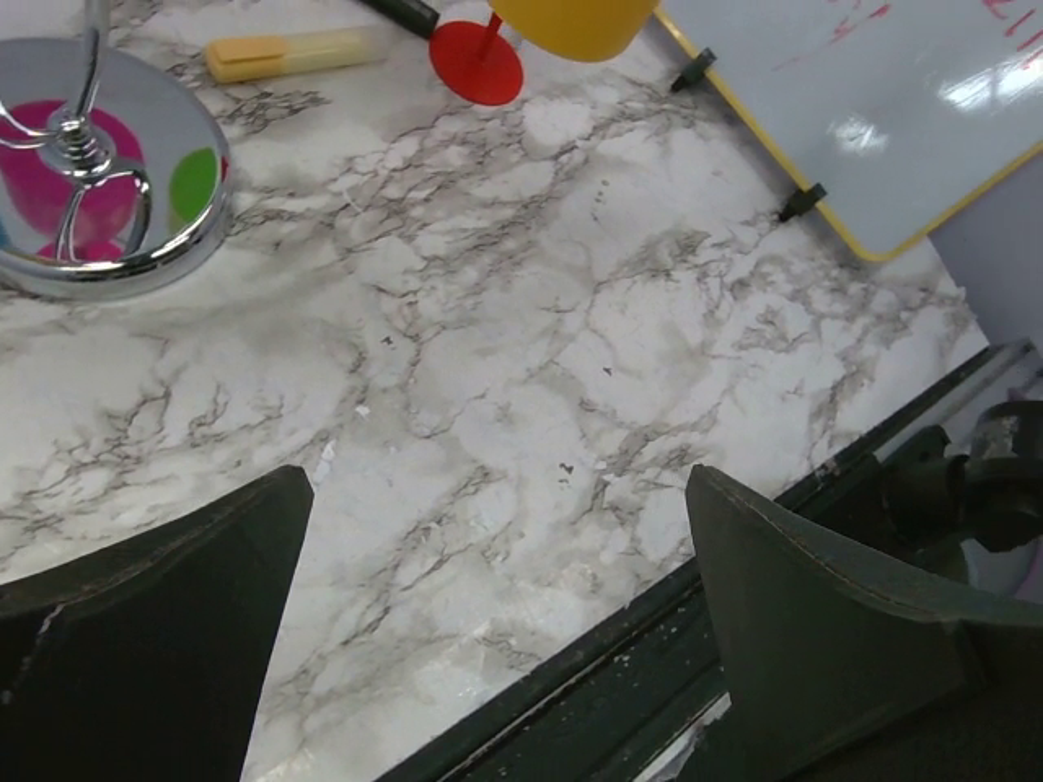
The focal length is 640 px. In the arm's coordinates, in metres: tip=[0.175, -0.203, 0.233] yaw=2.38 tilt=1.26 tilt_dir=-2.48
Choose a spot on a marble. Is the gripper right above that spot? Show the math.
Marble: at (497, 318)
Spot straight below the gripper: (339, 566)
Gap right in the picture ~ 0.085 m
Gap up in the picture ~ 0.163 m
Picture right, in the arm's axes = (cos(yaw), sin(yaw)) = (cos(2.38), sin(2.38)) = (-0.724, 0.690)
Picture up, in the arm's axes = (-sin(yaw), cos(yaw)) = (-0.690, -0.724)
Move = gap right * picture right + gap up * picture up = 0.085 * (-0.724, 0.690) + 0.163 * (-0.690, -0.724) = (-0.174, -0.059) m
Target = tip + move = (0.175, -0.203) + (-0.174, -0.059) = (0.001, -0.262) m
Distance to move = sqrt((-0.174)**2 + (-0.059)**2) = 0.184 m
Lined up (within 0.02 m)? 0.184 >= 0.02, so no
